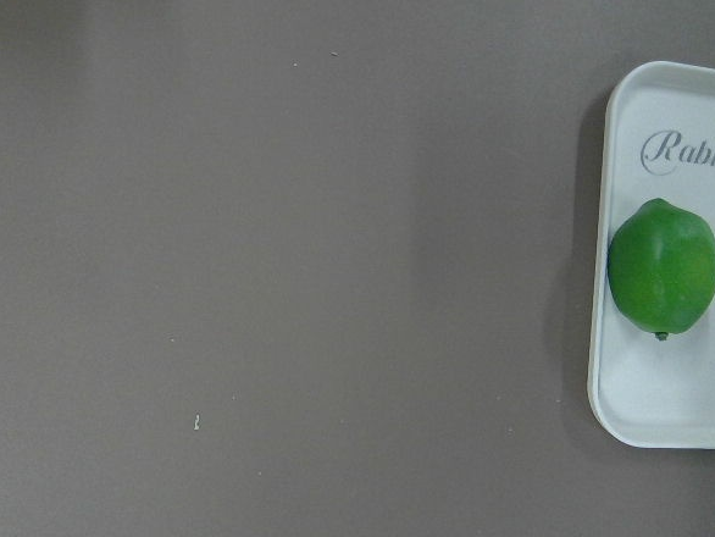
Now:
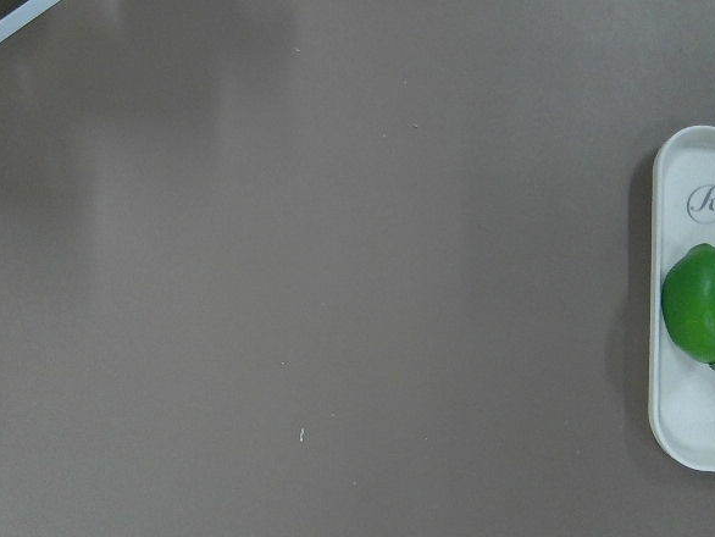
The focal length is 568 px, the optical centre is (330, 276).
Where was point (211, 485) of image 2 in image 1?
[89, 481]
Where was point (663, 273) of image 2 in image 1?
[611, 232]
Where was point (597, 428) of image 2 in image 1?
[531, 404]
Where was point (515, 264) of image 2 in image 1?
[448, 220]
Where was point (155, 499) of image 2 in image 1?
[21, 500]
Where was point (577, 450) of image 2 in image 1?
[509, 428]
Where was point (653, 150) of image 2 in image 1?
[608, 89]
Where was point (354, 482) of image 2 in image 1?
[259, 472]
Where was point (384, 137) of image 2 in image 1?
[297, 65]
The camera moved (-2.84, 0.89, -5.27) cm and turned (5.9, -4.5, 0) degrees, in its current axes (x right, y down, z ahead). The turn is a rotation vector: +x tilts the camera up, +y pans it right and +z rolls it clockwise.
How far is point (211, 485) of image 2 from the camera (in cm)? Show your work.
In image 1: (89, 481)
Lens distortion: small
Without the rotation = (89, 481) rotated by (-5.9, 4.5, 0) degrees = (131, 542)
Parallax in x = 131 - 211 = -80 px
Pixels from centre = 131 - 330 = -199 px
Depth = (focal length · move right - pixels from centre · move ahead) / parallax = (568 · (-2.84) - (-199) · (-5.27)) / (-80) = (-1613.12 - 1048.73) / (-80) = -2661.85 / (-80) = 33.3 cm
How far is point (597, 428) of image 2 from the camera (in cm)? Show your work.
In image 1: (531, 404)
Lens distortion: small
Without the rotation = (531, 404) rotated by (-5.9, 4.5, 0) degrees = (590, 472)
Parallax in y = 472 - 428 = 44 px
Pixels from centre = 472 - 276 = 196 px
Depth = (focal length · move down - pixels from centre · move ahead) / parallax = (568 · 0.89 - 196 · (-5.27)) / 44 = (505.52 - (-1032.92)) / 44 = 1538.44 / 44 = 35.0 cm
